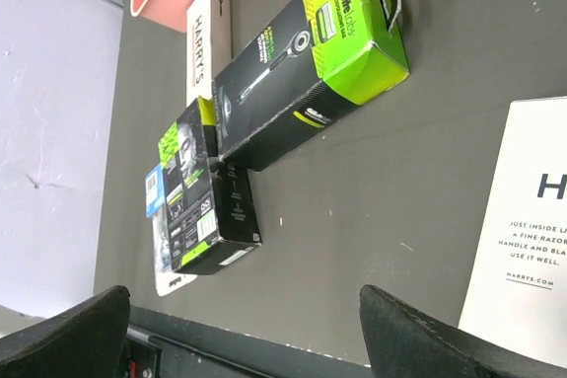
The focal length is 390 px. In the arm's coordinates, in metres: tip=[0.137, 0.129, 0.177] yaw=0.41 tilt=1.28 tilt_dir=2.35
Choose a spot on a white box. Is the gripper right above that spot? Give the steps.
White box: pixel (530, 227)
Spot straight below the gripper: (444, 308)
Gap right in the image ≈ 0.064 m
Gap up in the image ≈ 0.037 m
Image right, in the arm's axes = (cos(yaw), sin(yaw)) = (cos(0.41), sin(0.41)) = (0.917, 0.399)
Image up, in the arm's axes = (-sin(yaw), cos(yaw)) = (-0.399, 0.917)
Move = gap right × image right + gap up × image up = 0.064 × (0.917, 0.399) + 0.037 × (-0.399, 0.917) = (0.044, 0.059) m
New position = tip + move = (0.137, 0.129) + (0.044, 0.059) = (0.181, 0.188) m
Length of the move = √(0.044² + 0.059²) = 0.074 m
Lined up (within 0.02 m)? 0.074 ≥ 0.02, so no
